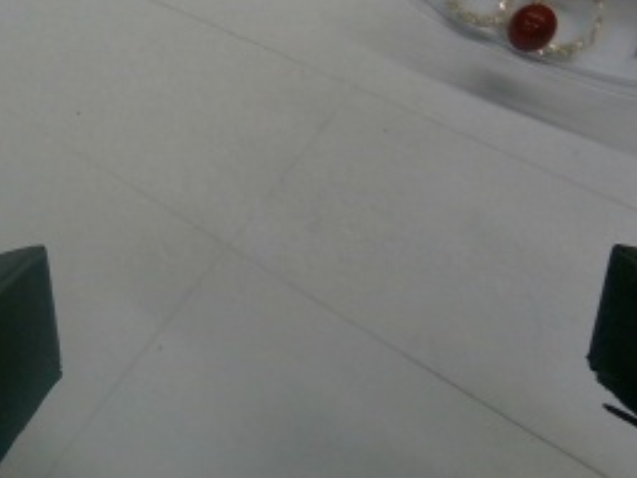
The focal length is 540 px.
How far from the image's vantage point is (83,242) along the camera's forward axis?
20.7 centimetres

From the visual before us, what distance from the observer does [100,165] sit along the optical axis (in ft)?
0.734

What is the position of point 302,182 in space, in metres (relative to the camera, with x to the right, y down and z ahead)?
(-0.007, -0.022, 0.217)

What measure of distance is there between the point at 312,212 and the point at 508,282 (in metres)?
0.075

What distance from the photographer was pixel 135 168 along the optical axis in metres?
0.223

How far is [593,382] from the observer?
0.181m

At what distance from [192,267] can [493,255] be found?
111 mm

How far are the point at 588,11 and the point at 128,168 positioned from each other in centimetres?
21.7

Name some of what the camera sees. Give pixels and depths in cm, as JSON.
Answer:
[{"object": "red knob", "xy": [531, 26], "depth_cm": 20.6}]

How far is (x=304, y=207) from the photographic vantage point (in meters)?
0.212

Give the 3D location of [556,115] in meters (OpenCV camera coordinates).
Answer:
(0.097, -0.051, 0.229)

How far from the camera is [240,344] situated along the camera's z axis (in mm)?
188

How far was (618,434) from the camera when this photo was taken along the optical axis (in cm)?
17.4

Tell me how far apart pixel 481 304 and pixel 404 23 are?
14.0 centimetres

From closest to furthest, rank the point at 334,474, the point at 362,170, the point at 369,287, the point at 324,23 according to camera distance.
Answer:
the point at 334,474
the point at 369,287
the point at 362,170
the point at 324,23

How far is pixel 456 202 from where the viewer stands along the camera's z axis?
0.211 m

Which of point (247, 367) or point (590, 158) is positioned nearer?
point (247, 367)
